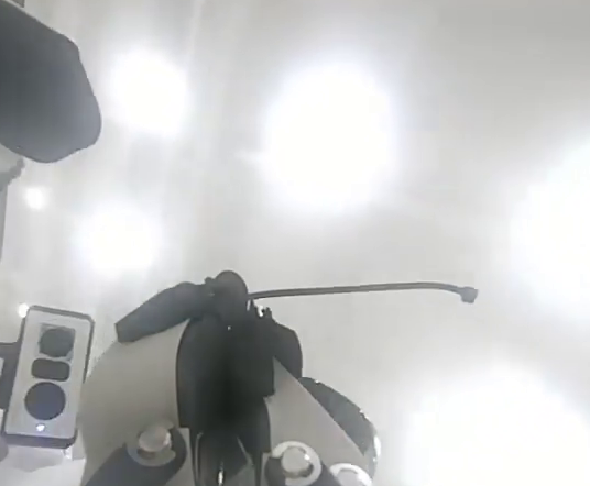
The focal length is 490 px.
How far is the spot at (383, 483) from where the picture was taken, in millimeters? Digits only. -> 2305
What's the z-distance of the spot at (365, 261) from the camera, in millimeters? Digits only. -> 2559
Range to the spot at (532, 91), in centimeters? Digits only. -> 224.4
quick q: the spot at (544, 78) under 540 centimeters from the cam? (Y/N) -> Y
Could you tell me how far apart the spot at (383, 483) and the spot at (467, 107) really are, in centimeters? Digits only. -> 177.0
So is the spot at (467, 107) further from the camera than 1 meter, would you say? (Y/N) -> Y
